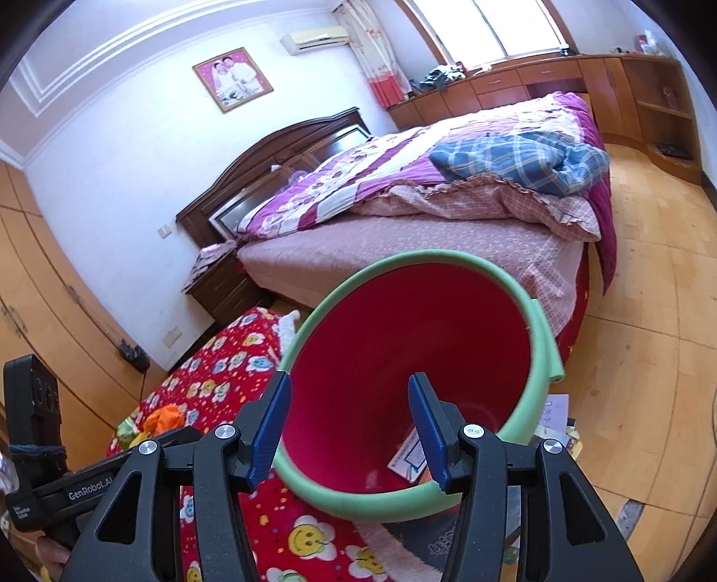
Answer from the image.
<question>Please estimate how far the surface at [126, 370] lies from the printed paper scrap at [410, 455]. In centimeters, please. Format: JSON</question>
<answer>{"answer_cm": 171.9}</answer>
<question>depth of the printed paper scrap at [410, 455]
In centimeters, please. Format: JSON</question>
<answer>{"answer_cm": 34.1}</answer>
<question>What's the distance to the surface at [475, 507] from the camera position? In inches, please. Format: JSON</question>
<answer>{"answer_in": 1.8}</answer>
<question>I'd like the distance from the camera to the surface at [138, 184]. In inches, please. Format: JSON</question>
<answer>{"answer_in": 59.2}</answer>
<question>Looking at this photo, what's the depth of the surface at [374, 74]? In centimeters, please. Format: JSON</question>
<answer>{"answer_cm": 238.2}</answer>
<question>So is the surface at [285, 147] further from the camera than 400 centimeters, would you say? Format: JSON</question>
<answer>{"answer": false}</answer>
